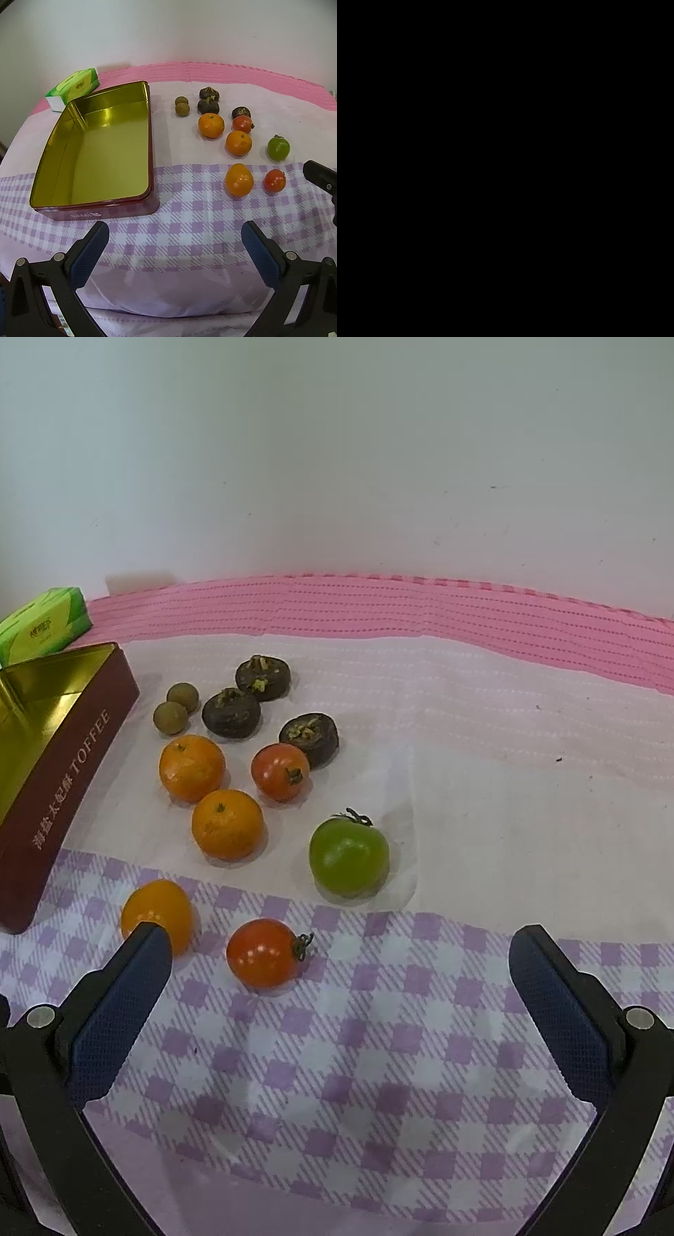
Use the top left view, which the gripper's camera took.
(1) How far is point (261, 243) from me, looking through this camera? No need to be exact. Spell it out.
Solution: seven centimetres
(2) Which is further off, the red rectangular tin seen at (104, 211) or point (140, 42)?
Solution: point (140, 42)
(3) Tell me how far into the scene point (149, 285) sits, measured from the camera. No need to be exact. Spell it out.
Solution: fourteen centimetres
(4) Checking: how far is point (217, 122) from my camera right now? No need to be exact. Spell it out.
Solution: twenty-two centimetres
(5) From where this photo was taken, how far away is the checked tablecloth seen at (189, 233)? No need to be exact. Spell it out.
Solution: seventeen centimetres
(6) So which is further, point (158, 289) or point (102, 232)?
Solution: point (158, 289)
